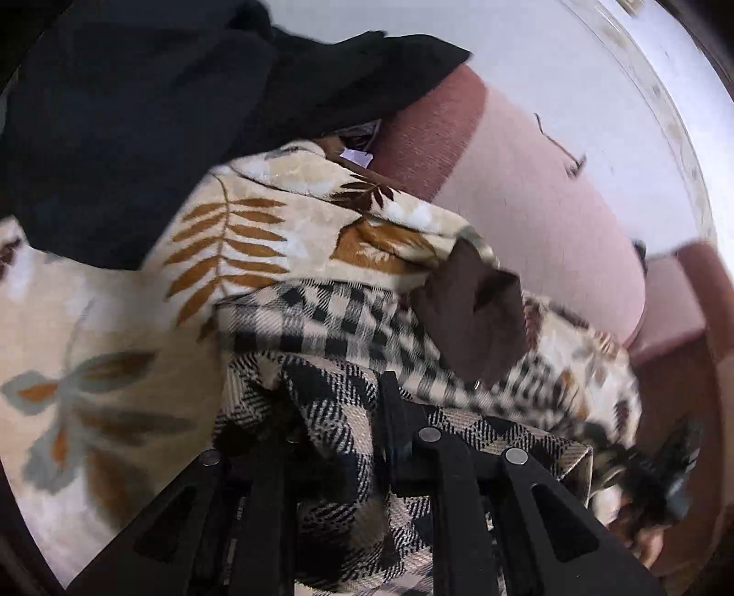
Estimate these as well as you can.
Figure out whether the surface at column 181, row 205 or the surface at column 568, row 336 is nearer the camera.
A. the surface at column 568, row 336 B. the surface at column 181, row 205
B

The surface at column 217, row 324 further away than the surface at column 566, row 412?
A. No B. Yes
A

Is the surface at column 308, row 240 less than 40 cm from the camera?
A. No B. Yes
B

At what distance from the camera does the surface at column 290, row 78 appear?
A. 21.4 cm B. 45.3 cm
A

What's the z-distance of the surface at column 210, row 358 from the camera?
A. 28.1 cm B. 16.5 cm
B

